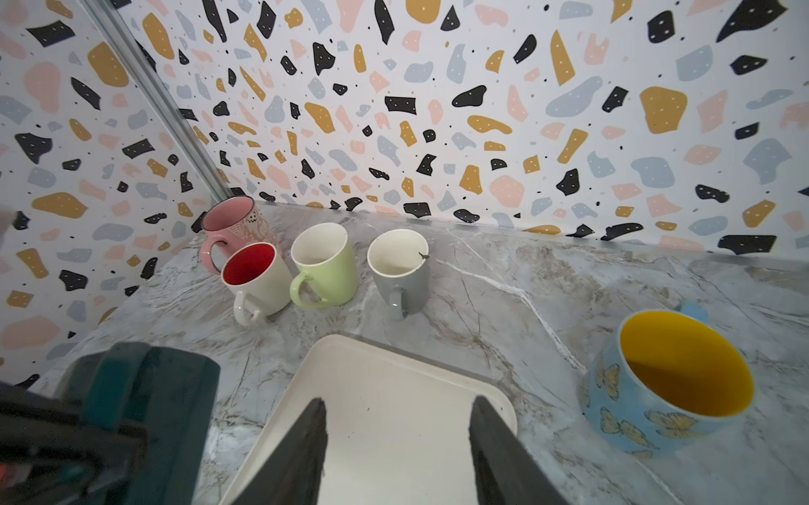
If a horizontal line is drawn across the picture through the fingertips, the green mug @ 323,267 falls above it.
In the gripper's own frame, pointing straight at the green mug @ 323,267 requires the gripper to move down.
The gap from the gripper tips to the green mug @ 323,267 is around 304mm.
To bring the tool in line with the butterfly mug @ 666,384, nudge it right.
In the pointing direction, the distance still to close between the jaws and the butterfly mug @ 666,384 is 133mm.
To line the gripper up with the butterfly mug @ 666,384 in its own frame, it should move 261mm to the right and 145mm down.
